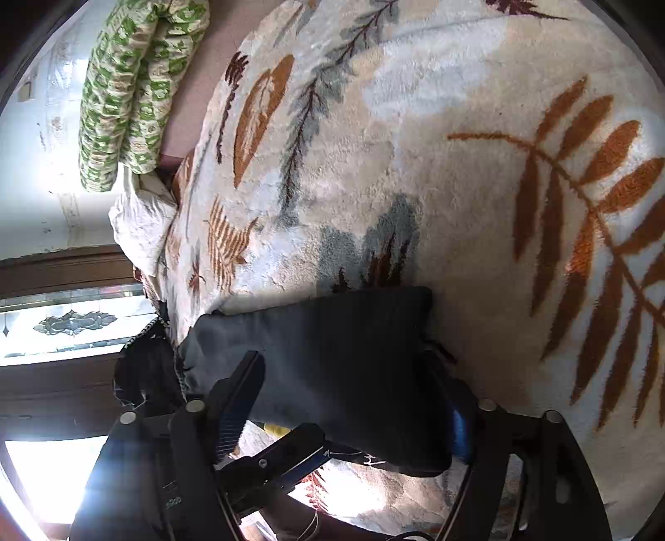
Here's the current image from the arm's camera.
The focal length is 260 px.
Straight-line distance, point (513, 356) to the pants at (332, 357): 10.2 cm.
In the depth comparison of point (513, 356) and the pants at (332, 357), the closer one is point (513, 356).
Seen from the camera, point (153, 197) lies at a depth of 50.4 cm.
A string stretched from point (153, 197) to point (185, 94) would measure 28.9 cm.
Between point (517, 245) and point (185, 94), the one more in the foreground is point (517, 245).
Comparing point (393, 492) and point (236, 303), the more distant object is point (236, 303).
